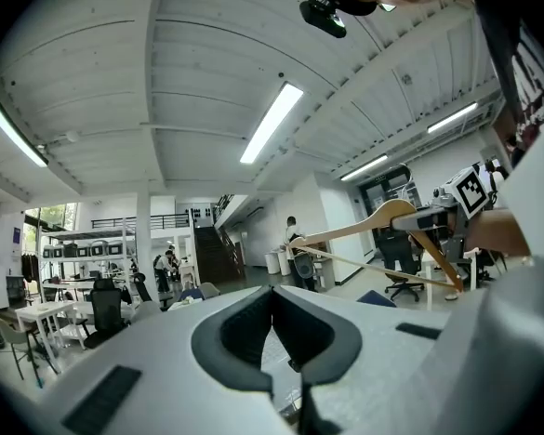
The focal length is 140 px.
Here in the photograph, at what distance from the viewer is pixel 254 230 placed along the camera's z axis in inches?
219.75

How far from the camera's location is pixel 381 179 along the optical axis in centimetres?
376.1

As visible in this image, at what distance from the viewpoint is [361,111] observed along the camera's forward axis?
5.173 feet

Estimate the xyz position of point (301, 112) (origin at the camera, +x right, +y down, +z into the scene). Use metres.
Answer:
(0.400, -1.383, 1.588)

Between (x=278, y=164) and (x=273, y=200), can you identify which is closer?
(x=278, y=164)

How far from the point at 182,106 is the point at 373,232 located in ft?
19.029

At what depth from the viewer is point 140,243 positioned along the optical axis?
1853 mm

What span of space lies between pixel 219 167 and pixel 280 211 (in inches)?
94.12

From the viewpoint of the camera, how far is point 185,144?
5.535 ft

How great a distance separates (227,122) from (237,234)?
196.27 inches

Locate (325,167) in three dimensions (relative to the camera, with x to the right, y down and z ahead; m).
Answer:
(1.318, -1.236, 3.268)

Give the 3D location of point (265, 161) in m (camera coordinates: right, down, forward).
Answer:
(-0.122, -1.091, 2.600)

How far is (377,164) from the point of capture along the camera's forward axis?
10.387ft

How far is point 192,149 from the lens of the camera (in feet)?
5.948

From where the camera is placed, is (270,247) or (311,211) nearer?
(311,211)

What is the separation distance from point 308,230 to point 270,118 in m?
2.831

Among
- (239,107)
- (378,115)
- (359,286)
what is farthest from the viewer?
(359,286)

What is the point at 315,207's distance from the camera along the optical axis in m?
3.315

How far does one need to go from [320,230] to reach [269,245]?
86.62 inches

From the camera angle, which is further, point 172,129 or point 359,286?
point 359,286

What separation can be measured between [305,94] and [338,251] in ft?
9.994

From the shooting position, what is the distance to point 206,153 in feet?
6.616

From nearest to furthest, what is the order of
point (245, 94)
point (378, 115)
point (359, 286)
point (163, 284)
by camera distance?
1. point (245, 94)
2. point (378, 115)
3. point (359, 286)
4. point (163, 284)
